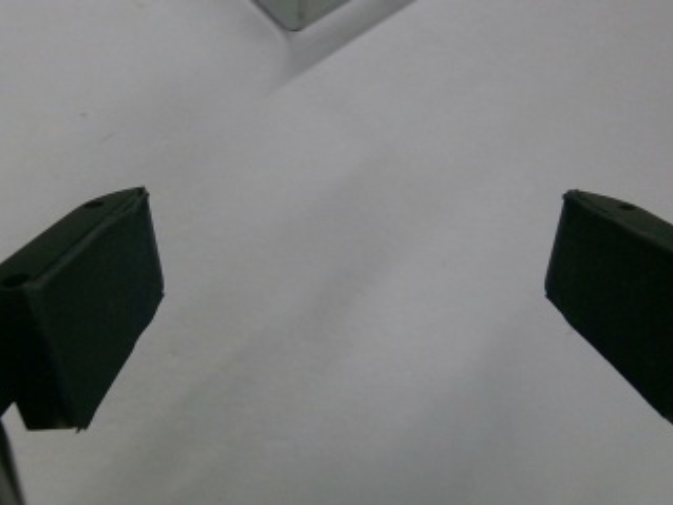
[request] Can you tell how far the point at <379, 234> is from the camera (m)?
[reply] 0.186 metres.
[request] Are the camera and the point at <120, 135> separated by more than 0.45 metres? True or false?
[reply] False.
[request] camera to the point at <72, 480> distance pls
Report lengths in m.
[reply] 0.145 metres.
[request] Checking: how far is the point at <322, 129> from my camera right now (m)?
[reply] 0.200 metres.
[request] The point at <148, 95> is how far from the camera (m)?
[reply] 0.196 metres.
